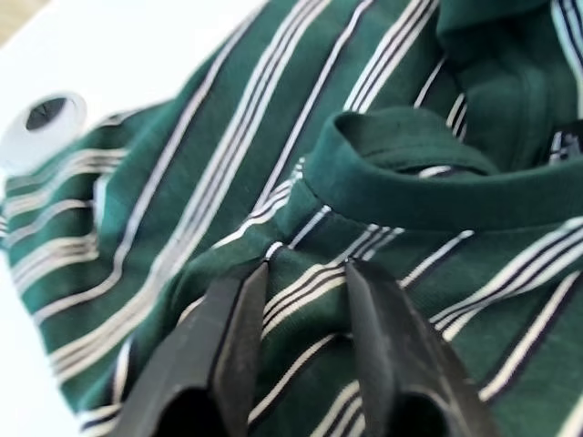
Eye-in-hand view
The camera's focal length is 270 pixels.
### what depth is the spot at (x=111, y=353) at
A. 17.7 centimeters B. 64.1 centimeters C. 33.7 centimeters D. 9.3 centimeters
D

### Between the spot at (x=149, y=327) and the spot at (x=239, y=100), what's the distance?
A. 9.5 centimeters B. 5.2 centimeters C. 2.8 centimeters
A

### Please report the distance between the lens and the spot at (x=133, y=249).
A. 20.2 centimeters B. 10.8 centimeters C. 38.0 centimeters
B

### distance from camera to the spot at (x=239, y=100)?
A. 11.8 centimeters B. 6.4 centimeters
A

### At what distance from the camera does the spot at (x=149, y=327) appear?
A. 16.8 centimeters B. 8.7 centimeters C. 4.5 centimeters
B

